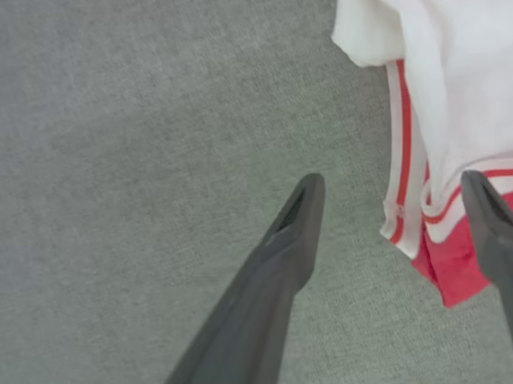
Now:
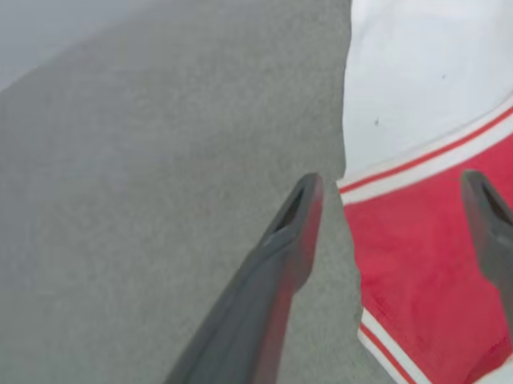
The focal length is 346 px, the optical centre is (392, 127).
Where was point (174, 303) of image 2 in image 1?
[135, 52]
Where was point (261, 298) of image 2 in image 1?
on the gripper
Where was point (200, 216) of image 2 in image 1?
out of view
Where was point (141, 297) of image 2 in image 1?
[88, 45]
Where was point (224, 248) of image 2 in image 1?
out of view
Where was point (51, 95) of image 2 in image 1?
out of view
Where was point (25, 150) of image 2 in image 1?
out of view
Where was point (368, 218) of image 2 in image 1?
out of view
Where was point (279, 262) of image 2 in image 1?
on the gripper
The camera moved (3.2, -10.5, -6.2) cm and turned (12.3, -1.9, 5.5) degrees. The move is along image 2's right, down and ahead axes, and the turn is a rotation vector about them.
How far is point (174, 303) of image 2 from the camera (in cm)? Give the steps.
Same point in image 1: (135, 52)
Lens distortion: small
Corrected for the turn = (135, 52) rotated by (-12.3, 1.9, -5.5) degrees = (154, 151)
Disparity in y = 151 - 303 = -152 px
Pixels from centre = 151 - 127 = 24 px
Depth = (focal length × move down - pixels from centre × move ahead) / disparity = (346 × (-10.5) - 24 × (-6.2)) / (-152) = (-3633 - (-148.8)) / (-152) = -3484.2 / (-152) = 22.9 cm
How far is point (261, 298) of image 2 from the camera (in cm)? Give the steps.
Same point in image 1: it moves with the camera, so can't triangulate
Depth ≈ 6.3 cm
